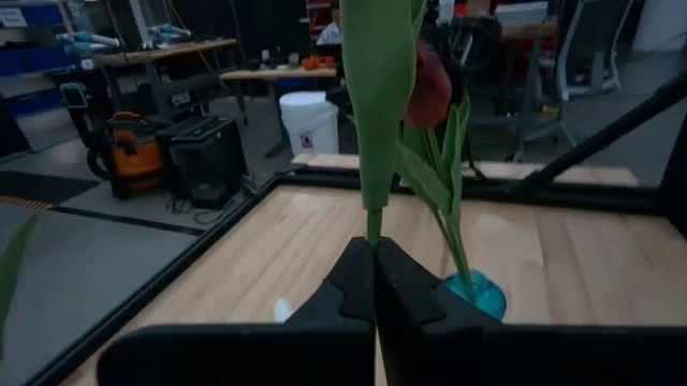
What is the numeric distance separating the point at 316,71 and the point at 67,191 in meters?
2.299

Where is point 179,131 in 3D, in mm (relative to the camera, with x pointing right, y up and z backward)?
(-1175, 460, -2449)

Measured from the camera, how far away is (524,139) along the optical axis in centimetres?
261.0

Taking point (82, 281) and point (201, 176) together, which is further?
point (201, 176)

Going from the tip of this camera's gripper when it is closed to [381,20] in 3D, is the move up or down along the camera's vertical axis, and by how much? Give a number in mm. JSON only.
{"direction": "up", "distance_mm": 65}

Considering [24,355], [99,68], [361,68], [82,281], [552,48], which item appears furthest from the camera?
[99,68]

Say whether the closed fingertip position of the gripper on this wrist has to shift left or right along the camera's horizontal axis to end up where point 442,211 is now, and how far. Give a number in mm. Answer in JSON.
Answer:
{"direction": "right", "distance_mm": 62}

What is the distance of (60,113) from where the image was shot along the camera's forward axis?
435.9cm

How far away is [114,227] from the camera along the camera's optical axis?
231.5 cm

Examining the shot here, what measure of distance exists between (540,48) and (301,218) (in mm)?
2301

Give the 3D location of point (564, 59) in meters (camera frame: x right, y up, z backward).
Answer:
(1.486, 0.931, -2.341)

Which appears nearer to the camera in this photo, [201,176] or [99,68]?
[201,176]

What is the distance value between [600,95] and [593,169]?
2418mm

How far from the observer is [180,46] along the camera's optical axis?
3.342 metres

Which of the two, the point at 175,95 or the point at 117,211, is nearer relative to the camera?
the point at 117,211

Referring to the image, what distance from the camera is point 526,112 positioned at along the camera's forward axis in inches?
101.10

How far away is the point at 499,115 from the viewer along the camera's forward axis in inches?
115.43

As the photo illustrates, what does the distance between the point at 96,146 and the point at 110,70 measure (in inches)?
32.74

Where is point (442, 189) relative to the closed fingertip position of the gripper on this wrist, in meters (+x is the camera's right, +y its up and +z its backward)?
(0.059, 0.024, -0.140)

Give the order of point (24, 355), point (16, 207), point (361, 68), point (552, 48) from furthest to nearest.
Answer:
1. point (16, 207)
2. point (552, 48)
3. point (24, 355)
4. point (361, 68)

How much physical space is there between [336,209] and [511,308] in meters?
0.360

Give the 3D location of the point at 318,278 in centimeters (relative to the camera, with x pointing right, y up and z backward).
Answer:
(-4.1, -12.2, -51.7)

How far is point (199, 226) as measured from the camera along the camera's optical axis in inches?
87.87

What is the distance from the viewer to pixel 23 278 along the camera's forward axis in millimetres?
1915

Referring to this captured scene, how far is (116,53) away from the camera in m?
3.194

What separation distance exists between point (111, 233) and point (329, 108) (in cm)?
168.6

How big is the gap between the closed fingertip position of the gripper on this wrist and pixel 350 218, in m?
0.545
